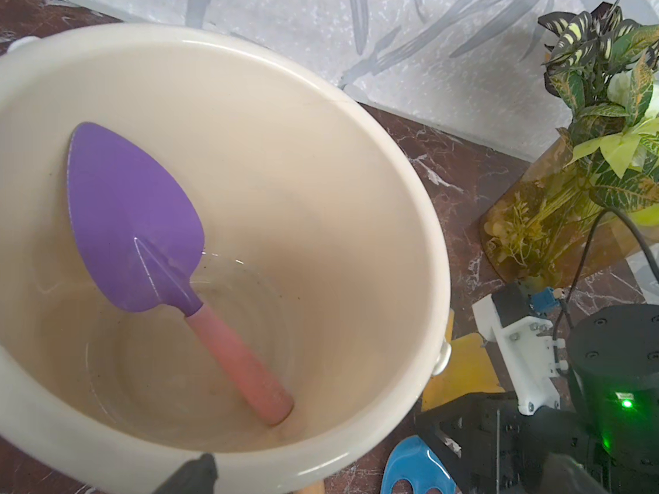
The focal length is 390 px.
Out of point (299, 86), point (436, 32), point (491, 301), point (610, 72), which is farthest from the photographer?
point (436, 32)

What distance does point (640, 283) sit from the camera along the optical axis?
0.705 m

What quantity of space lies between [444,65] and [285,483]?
0.585 metres

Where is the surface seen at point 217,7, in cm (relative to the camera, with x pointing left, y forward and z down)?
(13.0, 49.8, -26.9)

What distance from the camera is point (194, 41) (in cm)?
22.0

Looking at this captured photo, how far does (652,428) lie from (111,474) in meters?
0.218

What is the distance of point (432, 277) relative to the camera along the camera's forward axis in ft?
0.668

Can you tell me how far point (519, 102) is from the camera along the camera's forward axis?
2.095 ft

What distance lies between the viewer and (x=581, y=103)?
39.2 cm

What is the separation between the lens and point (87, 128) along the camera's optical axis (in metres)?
0.209

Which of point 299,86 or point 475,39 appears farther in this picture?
point 475,39

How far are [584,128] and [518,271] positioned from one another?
18.9cm

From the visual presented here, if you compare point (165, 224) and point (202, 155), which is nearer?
point (165, 224)

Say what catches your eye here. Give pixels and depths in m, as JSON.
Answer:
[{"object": "cream bucket", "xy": [182, 38], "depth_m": 0.217}, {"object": "whole purple trowel", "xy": [137, 222], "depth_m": 0.238}]

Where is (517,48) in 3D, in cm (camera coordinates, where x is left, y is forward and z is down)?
(-28.3, 56.3, -27.7)

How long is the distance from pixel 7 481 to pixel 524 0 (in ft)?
2.231

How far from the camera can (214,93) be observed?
243 mm

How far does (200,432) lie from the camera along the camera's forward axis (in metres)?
0.283
